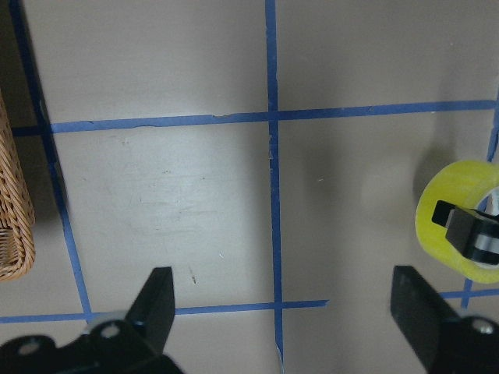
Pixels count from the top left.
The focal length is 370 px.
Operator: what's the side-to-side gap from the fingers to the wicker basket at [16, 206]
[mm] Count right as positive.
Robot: -233
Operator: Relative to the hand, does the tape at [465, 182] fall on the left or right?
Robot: right
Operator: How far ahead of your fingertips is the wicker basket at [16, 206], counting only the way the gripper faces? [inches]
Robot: 7
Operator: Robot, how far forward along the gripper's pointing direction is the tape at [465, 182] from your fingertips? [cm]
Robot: 19
